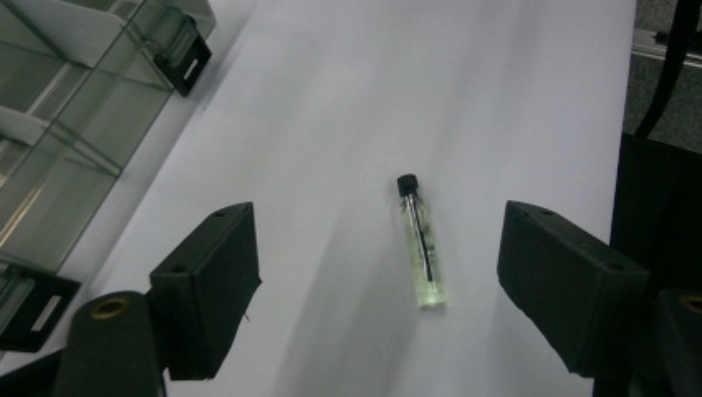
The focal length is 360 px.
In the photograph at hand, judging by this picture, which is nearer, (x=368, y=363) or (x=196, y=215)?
(x=368, y=363)

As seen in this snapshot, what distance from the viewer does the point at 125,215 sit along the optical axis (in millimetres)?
152

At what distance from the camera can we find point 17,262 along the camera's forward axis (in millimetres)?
123

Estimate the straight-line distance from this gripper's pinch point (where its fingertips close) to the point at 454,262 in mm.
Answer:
44

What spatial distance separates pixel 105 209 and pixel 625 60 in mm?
250

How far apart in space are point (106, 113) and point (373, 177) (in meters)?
0.109

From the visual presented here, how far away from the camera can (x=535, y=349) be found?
12.8 centimetres

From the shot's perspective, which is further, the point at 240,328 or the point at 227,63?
the point at 227,63

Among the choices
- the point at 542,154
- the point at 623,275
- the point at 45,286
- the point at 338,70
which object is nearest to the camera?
the point at 623,275

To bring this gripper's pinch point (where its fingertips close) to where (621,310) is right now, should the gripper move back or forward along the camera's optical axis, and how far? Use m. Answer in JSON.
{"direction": "back", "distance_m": 0.050}

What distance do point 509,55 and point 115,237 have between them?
0.650ft

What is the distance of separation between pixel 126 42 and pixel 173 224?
0.073 meters

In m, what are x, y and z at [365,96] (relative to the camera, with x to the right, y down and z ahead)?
(0.007, -0.048, 0.170)

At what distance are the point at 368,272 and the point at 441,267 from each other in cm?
2.8

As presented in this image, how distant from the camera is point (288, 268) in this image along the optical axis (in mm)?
141

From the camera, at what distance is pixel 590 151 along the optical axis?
15.6 centimetres

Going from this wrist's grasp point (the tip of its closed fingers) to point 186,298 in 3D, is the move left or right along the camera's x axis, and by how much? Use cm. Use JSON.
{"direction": "left", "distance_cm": 3.8}

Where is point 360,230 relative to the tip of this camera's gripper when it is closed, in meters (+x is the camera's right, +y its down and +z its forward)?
(-0.006, 0.005, 0.032)

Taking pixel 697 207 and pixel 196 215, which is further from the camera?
pixel 697 207

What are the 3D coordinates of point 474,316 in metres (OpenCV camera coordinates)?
(0.045, 0.044, 0.132)

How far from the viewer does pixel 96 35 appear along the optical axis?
149mm

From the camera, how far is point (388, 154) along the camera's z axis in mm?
158

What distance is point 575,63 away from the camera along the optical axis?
173 millimetres

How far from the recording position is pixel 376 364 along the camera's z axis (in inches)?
5.02

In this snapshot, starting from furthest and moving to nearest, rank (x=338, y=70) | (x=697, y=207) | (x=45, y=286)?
(x=697, y=207) > (x=338, y=70) > (x=45, y=286)

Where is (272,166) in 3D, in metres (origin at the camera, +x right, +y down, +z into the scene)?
(-0.035, -0.014, 0.158)

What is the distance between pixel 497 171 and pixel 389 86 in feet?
0.208
